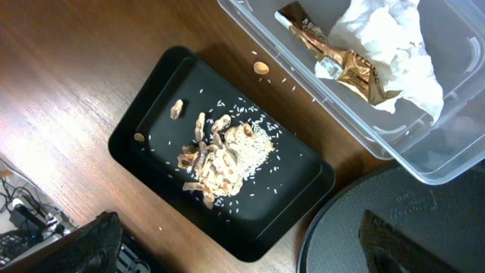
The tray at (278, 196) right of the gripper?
yes
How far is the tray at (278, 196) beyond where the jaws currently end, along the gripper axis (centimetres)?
About 21.7cm, forward only.
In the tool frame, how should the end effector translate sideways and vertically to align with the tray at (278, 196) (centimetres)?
The gripper should go 5.2cm right and 16.5cm down.
